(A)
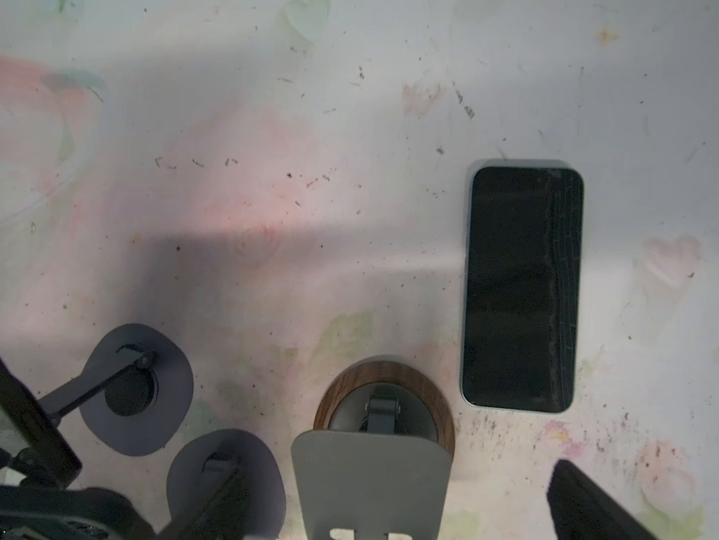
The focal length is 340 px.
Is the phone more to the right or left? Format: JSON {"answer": "right"}
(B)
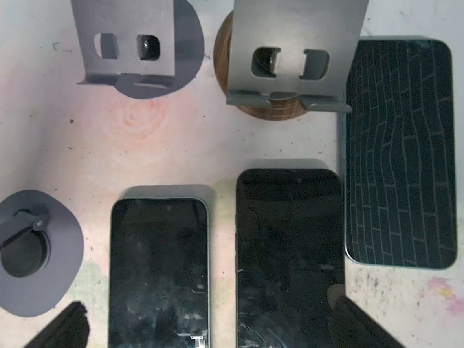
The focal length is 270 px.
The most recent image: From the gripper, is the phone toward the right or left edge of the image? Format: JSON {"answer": "left"}
